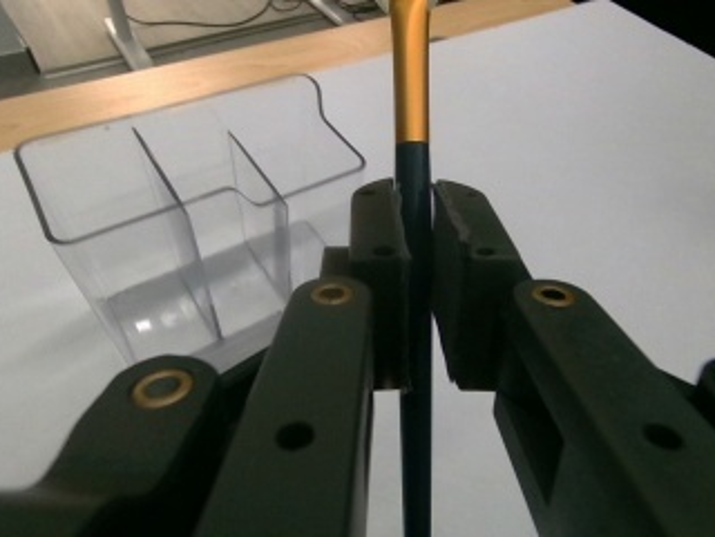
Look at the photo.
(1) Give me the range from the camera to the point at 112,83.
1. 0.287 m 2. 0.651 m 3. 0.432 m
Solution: 3. 0.432 m
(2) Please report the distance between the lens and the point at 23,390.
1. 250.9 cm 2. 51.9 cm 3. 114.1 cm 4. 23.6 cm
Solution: 4. 23.6 cm
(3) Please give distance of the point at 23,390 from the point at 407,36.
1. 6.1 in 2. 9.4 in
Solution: 2. 9.4 in
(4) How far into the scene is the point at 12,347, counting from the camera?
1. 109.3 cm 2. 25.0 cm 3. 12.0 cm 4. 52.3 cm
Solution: 2. 25.0 cm
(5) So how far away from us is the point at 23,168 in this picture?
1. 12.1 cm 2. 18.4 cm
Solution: 2. 18.4 cm
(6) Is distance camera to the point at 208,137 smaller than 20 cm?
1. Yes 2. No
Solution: 2. No
